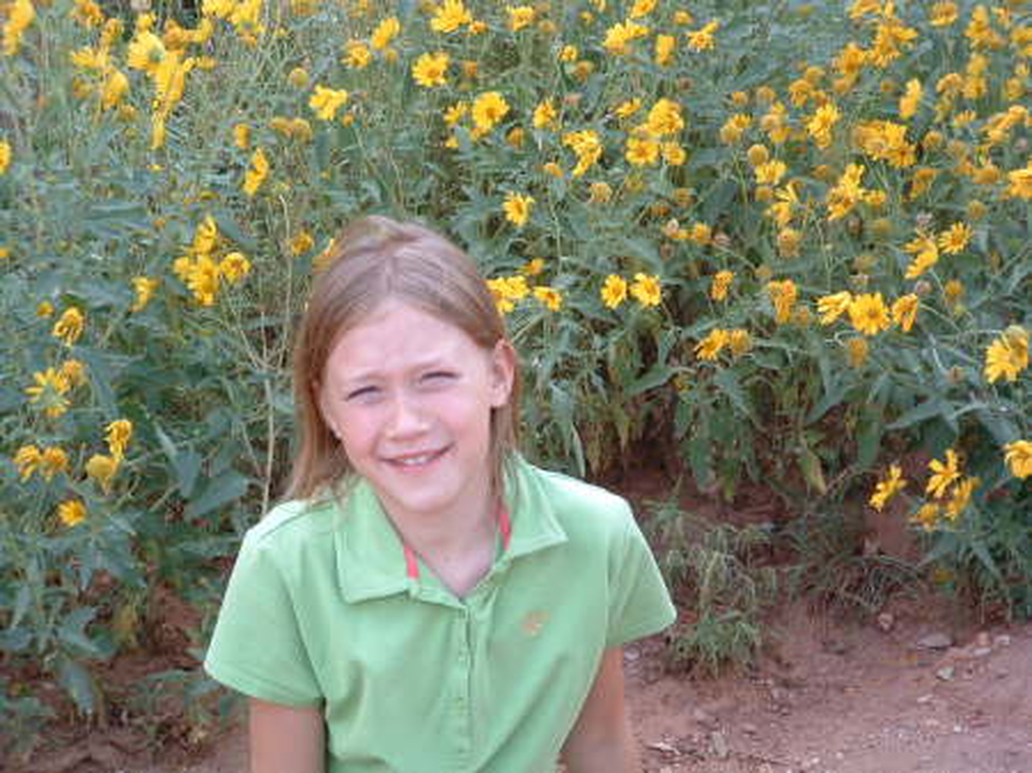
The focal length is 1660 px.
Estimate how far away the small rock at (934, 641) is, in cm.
320.7
